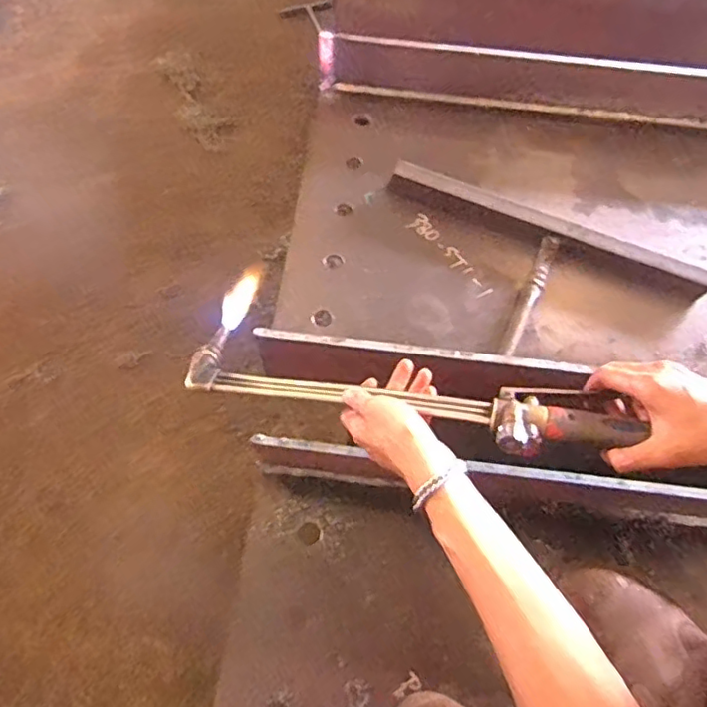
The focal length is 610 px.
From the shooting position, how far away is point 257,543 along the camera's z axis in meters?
0.67

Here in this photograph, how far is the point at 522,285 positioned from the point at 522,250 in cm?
7.2

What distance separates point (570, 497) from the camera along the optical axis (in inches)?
27.61

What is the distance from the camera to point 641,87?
3.090 ft

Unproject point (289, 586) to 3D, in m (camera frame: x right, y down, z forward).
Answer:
(-0.070, 0.252, 0.656)

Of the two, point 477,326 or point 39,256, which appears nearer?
point 477,326

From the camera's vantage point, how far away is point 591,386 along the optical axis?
1.835 feet

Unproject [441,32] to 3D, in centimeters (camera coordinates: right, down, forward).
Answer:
(15.9, -58.1, 109.5)

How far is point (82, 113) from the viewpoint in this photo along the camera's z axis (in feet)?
5.36

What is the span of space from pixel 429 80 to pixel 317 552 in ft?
2.39

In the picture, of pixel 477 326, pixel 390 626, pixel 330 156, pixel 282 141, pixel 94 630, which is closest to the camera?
pixel 390 626

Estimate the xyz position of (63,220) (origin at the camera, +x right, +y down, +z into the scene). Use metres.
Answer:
(-0.715, -0.327, 1.490)

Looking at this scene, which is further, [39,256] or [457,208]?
[39,256]

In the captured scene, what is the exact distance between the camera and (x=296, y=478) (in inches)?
27.88

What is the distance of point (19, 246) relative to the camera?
1459 mm

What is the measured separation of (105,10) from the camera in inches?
70.09

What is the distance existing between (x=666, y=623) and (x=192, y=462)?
904 millimetres

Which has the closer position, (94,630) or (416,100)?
(416,100)

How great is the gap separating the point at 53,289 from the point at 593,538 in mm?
1267

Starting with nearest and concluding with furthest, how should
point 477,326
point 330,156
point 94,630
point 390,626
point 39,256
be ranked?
point 390,626
point 477,326
point 330,156
point 94,630
point 39,256

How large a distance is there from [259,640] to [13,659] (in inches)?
28.02

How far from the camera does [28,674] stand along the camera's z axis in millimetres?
1063

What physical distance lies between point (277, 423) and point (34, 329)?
1.985ft
